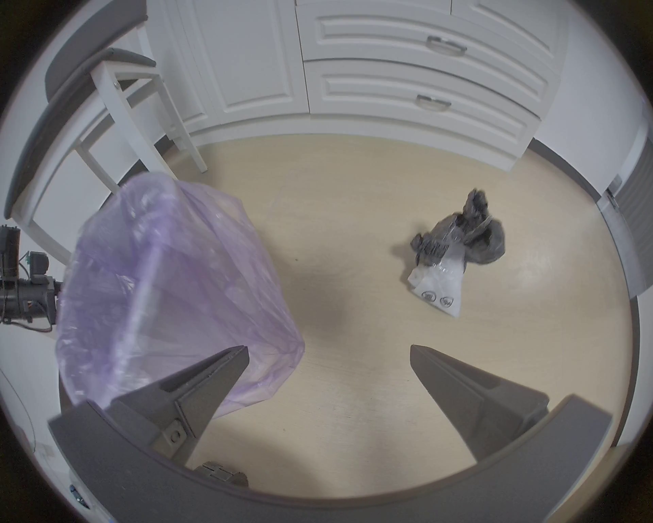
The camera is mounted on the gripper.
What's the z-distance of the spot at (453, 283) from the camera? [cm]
23.5 cm

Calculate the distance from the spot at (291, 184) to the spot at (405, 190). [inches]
11.8 in

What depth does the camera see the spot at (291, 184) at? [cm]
44.6 cm

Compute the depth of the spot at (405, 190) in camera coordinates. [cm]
41.1 cm

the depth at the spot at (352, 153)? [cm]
49.8 cm

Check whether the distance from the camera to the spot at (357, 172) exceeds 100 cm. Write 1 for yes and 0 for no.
0

